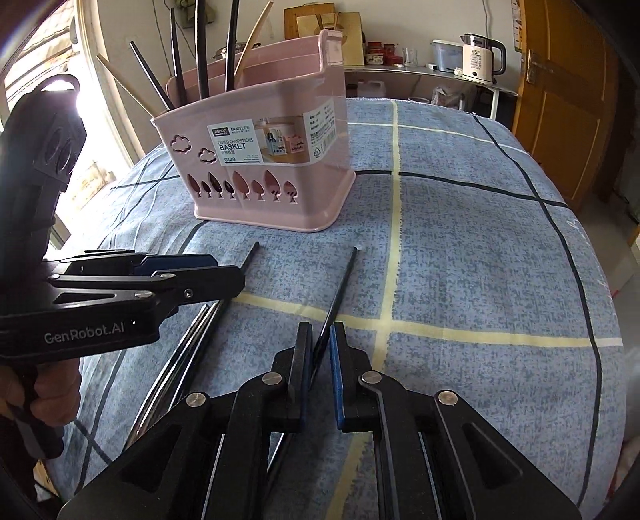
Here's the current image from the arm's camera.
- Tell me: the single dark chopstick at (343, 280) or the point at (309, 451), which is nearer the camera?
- The point at (309, 451).
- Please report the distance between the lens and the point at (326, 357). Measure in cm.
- 12 cm.
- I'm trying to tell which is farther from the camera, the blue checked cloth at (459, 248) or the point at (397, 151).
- The point at (397, 151).
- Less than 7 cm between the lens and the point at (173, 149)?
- No.
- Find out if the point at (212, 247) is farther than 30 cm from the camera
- No.
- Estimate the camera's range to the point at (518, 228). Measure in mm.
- 151 mm.
